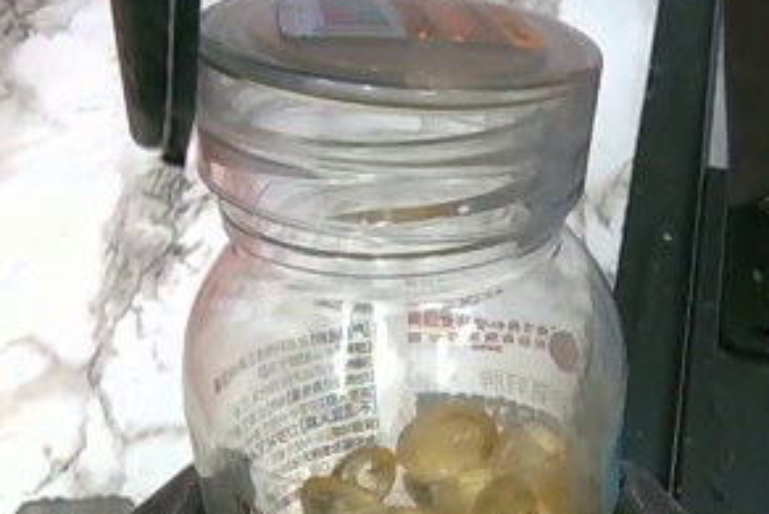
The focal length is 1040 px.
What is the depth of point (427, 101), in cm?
8.5
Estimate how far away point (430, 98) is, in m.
0.09
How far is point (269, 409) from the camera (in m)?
0.10
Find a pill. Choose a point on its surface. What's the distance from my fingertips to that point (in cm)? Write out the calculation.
Where the fingertips would meet: at (423, 485), depth ≈ 14.9 cm
Pill: at (446, 441), depth ≈ 10.3 cm
Forward = object depth − fingertip depth = 10.3 − 14.9 = -4.6 cm
Right of the fingertips ≈ 0.4 cm
Down from the fingertips ≈ -1.0 cm
Straight-line distance = √(forward² + right² + down²) = √((-4.6)² + 0.4² + (-1.0)²) = 4.7 cm
